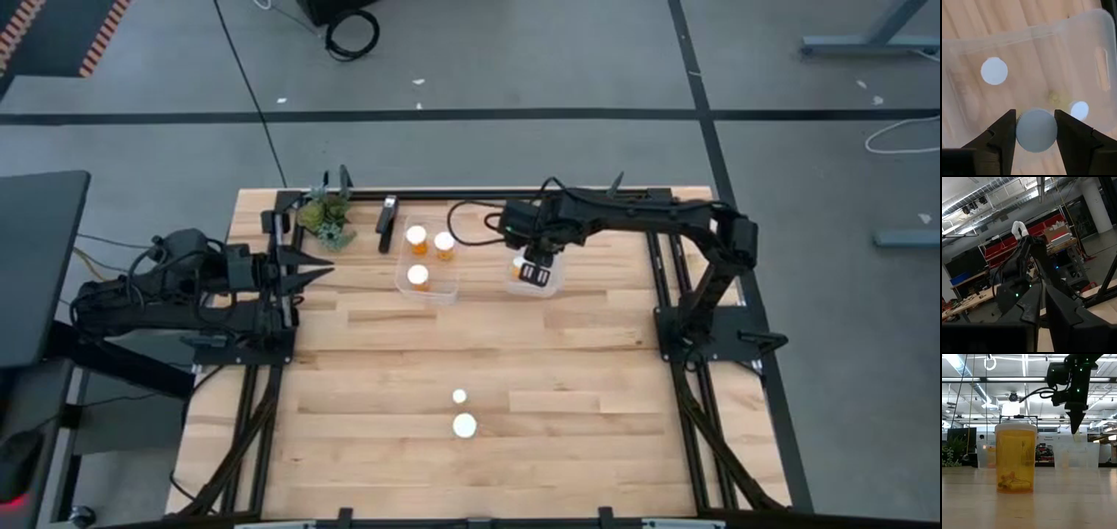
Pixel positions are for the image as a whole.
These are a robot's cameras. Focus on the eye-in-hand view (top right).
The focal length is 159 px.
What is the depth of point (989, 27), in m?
0.21
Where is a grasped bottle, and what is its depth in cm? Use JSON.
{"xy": [1036, 129], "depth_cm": 9.2}
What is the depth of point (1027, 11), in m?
0.22
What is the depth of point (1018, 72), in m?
0.23
